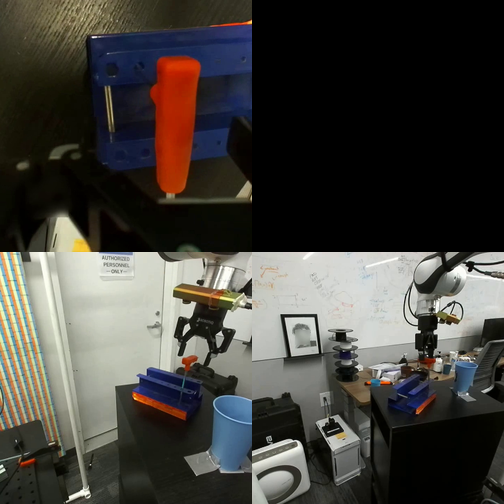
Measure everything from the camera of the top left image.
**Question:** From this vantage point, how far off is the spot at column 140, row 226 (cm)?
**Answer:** 7.4 centimetres.

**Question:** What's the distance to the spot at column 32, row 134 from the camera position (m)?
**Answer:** 0.324 metres.

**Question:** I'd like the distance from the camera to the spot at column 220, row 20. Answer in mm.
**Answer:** 332 millimetres.

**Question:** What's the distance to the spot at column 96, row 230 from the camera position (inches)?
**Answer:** 4.0 inches.

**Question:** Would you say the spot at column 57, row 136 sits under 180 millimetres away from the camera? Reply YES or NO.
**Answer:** NO.

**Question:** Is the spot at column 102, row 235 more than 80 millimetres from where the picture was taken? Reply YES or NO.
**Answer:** YES.

